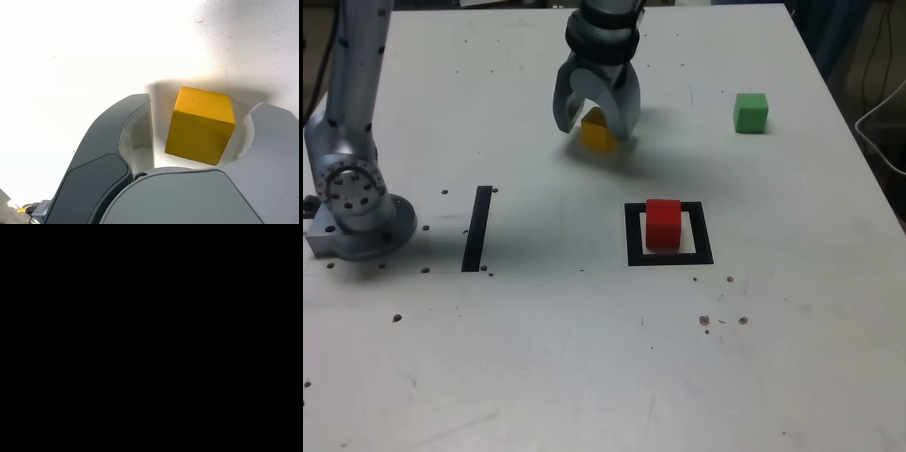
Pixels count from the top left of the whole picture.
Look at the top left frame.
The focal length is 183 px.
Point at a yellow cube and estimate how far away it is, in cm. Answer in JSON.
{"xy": [201, 123], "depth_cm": 12.0}
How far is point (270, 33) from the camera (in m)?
0.12
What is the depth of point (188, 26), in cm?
12.6
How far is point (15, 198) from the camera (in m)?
0.39
